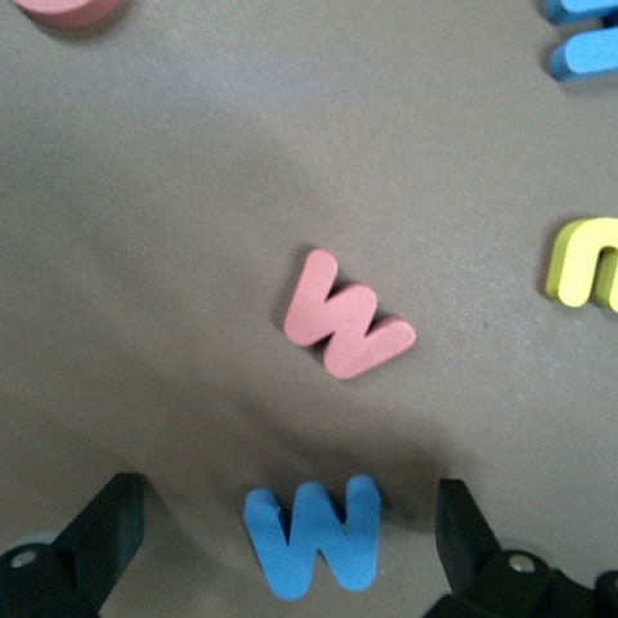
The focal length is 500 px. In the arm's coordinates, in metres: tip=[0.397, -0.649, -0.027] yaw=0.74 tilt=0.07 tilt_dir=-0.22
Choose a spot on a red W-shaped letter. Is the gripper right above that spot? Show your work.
Red W-shaped letter: pixel (317, 314)
Where the gripper would land: (292, 503)
Error right in the image ≈ 0.009 m
Error up in the image ≈ 0.066 m
Image right, in the arm's axes = (cos(yaw), sin(yaw)) = (cos(0.74), sin(0.74)) = (0.738, 0.674)
Image up, in the arm's axes = (-sin(yaw), cos(yaw)) = (-0.674, 0.738)
Move = error right × image right + error up × image up = 0.009 × (0.738, 0.674) + 0.066 × (-0.674, 0.738) = (-0.038, 0.055) m
Goal = tip + move = (0.397, -0.649) + (-0.038, 0.055) = (0.359, -0.594) m
Length of the move = √((-0.038)² + 0.055²) = 0.067 m
Lined up (within 0.02 m)? 0.067 ≥ 0.02, so no
